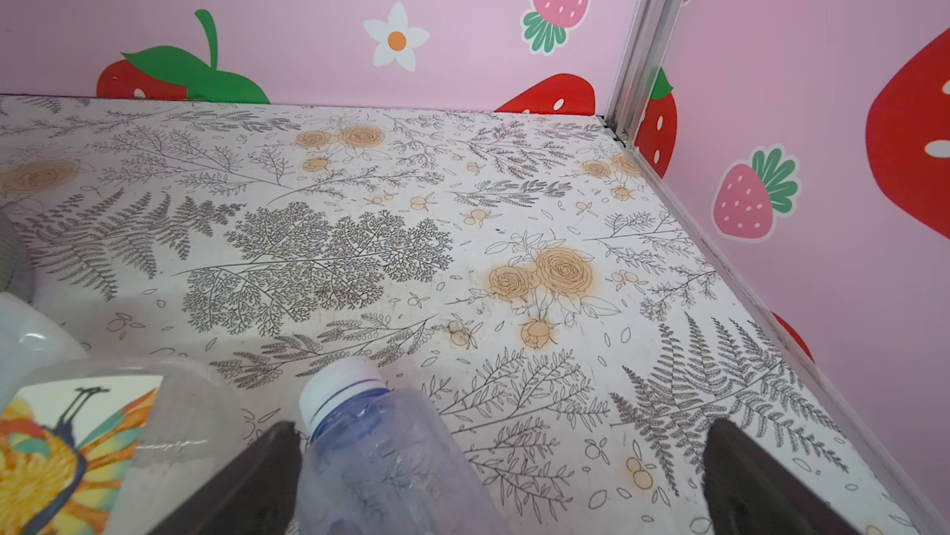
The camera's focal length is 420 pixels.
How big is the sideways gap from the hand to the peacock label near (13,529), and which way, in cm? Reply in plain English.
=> Seen from the wrist camera, the peacock label near (13,529) is offset from the fingertips by 13.6 centimeters left.
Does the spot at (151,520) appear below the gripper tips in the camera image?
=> Yes.
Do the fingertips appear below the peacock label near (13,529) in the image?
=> No.
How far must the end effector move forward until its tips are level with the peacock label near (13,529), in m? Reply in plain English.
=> The axial distance from the jaws to the peacock label near (13,529) is 0.006 meters.
